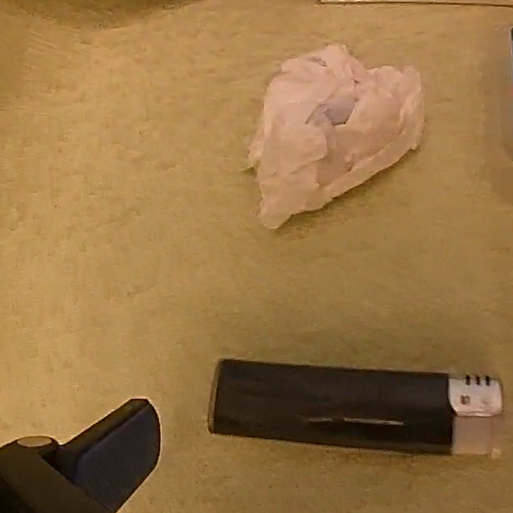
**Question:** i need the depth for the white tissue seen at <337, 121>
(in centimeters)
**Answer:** The distance between the lens and the white tissue seen at <337, 121> is 19.0 centimeters.

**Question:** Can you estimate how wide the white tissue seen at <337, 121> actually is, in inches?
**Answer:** The span of the white tissue seen at <337, 121> from edge to edge is 2.4 inches.

